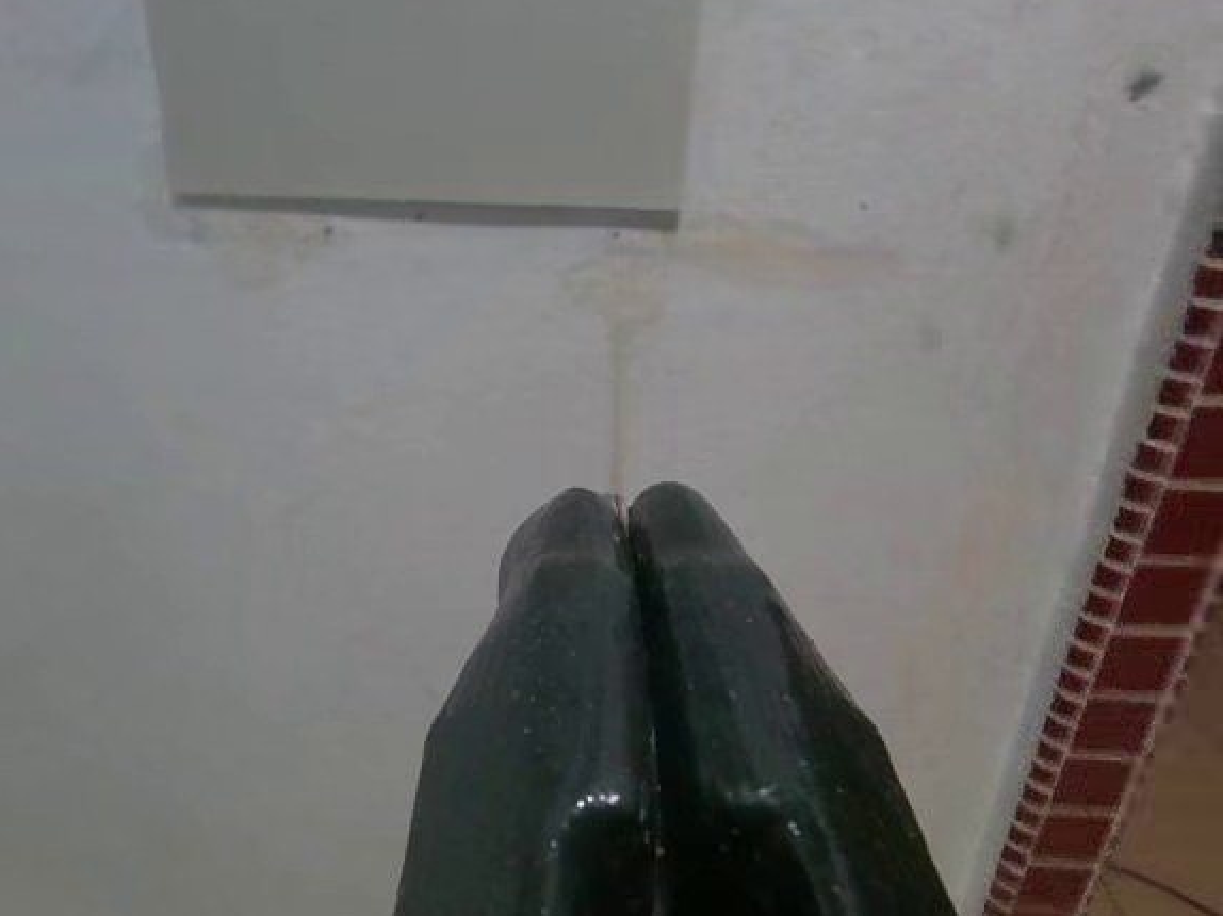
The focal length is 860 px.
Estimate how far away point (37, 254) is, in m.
0.50
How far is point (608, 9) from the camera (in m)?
0.41
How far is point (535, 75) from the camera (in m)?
0.43
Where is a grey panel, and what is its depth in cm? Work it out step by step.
Pixel: (425, 84)
Edge pixels: (160, 102), (689, 102)
Span in pixels = 689 - 160 = 529 px
True span ≈ 28.0 cm
Distance = focal length · true span / span in pixels = 860 · 28.0 / 529 = 45.5 cm
